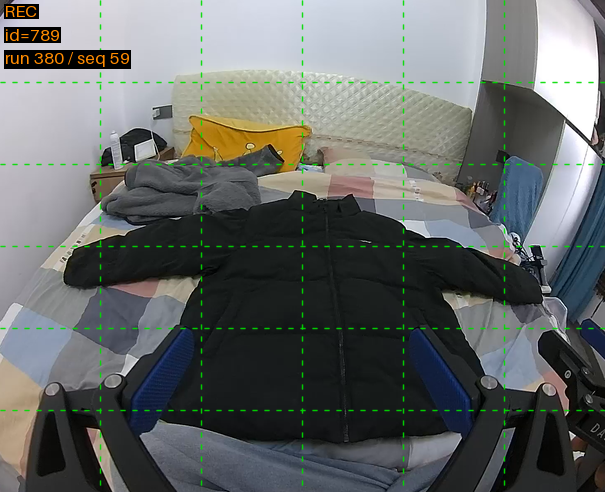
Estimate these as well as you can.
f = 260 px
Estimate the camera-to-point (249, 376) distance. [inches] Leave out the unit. 12.4
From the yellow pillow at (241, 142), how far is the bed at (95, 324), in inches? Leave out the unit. 40.1
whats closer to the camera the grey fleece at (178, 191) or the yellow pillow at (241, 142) grey fleece
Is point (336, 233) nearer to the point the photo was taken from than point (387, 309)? No
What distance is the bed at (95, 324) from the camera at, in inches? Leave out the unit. 15.2
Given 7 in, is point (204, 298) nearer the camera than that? No
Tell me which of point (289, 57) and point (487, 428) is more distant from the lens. point (289, 57)
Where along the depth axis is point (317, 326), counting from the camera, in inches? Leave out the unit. 15.4
